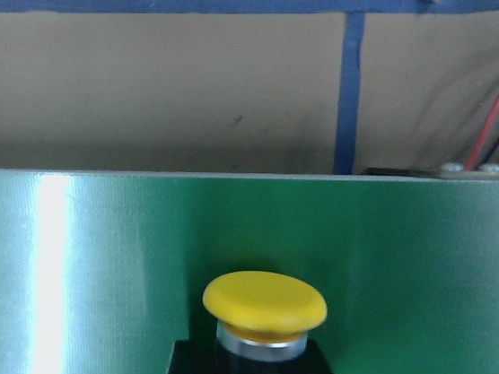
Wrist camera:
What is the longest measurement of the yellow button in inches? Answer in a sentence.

I'd say 1.6 inches.

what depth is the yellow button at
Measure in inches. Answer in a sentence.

It's about 5.3 inches away.

